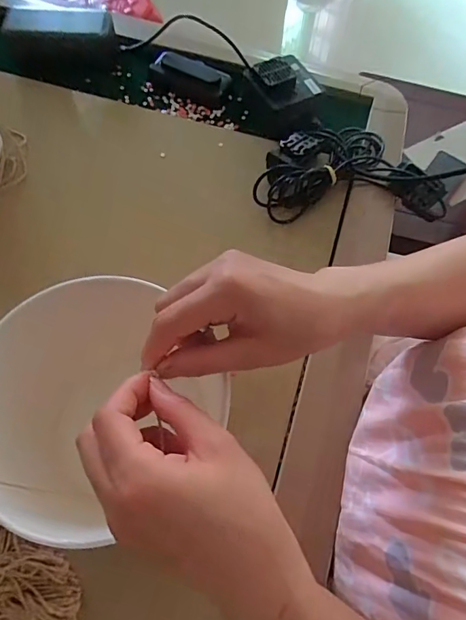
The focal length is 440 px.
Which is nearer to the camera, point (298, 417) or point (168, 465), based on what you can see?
point (168, 465)

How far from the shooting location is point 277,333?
9.56 inches

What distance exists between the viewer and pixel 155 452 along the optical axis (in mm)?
200

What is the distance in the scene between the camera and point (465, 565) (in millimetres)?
237

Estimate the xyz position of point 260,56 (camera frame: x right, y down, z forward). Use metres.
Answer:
(0.038, -0.348, 0.597)

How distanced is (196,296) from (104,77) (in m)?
0.490

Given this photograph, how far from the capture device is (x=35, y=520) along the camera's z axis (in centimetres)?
24.4

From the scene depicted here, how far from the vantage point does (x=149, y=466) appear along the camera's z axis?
0.631 ft

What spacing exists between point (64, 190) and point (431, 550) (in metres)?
0.530

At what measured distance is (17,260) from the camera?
580 millimetres

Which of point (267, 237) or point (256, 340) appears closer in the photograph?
point (256, 340)

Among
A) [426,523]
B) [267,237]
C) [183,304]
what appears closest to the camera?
[183,304]

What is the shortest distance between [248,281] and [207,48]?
47.1 cm

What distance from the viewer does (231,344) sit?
0.247 meters

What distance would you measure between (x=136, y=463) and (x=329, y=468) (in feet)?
0.798

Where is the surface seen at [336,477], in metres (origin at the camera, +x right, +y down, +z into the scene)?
(0.091, 0.147, 0.382)

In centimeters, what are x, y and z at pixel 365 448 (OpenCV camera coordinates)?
(10.8, 11.3, 35.7)

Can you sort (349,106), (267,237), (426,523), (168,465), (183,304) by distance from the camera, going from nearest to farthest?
(168,465) → (183,304) → (426,523) → (267,237) → (349,106)

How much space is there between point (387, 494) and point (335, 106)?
43.3cm

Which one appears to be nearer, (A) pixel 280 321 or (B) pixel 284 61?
(A) pixel 280 321

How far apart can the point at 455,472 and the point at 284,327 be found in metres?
0.144

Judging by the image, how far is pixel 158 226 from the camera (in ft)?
1.879

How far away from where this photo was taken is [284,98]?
0.504 meters
